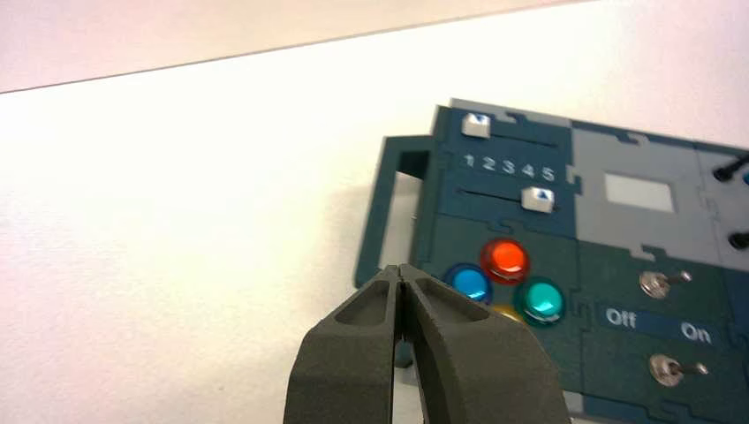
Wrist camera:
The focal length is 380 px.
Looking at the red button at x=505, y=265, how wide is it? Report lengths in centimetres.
3.2 cm
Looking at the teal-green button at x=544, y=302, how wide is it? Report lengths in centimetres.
2.3 cm
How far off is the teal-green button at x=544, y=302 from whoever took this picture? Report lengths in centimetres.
23.8 cm
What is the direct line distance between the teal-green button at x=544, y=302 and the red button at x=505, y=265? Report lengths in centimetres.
3.2 cm
